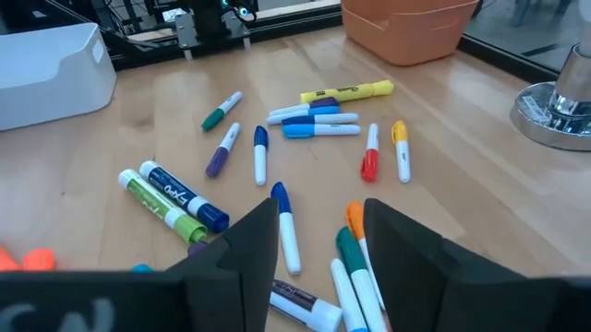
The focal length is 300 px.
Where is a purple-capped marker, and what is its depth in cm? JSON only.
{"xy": [220, 156], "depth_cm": 31.3}
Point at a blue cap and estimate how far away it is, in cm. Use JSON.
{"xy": [278, 190], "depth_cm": 26.8}
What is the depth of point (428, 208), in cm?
25.5
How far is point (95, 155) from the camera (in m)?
0.346
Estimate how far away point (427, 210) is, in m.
0.254
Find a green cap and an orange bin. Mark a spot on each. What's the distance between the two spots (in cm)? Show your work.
Green cap: at (347, 245), depth ≈ 22.4 cm
Orange bin: at (409, 30), depth ≈ 40.5 cm
Gap in the image plane ≈ 27.0 cm
Depth gap = 40.5 - 22.4 = 18.1 cm
Distance = √(gap in the image plane² + depth gap²) = √(27.0² + 18.1²) = 32.5 cm
